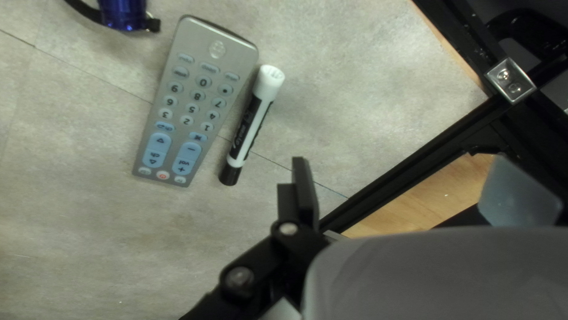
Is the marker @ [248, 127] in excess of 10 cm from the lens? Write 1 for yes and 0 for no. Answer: 1
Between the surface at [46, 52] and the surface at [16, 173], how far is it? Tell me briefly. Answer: Close to 13.8 cm.
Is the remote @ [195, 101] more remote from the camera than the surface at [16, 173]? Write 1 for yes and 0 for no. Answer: 0
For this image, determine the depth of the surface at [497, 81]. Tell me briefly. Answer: The camera is 24.0 cm from the surface at [497, 81].
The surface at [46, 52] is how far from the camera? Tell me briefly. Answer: I'd estimate 20.7 cm.
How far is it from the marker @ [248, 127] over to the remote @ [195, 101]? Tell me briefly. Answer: I'd say 4.8 cm.
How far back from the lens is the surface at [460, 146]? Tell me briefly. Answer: It's 27.4 cm away.
